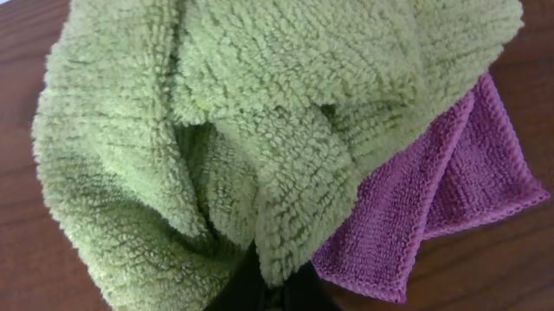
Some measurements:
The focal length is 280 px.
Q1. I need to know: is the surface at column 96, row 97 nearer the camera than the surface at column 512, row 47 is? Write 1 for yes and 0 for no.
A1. 1

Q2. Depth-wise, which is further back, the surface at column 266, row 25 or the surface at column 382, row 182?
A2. The surface at column 382, row 182.

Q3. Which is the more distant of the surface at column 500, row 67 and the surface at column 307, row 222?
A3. The surface at column 500, row 67.

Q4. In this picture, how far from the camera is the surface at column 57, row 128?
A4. Around 84 millimetres.

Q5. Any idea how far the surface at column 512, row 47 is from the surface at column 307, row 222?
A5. Around 107 millimetres.

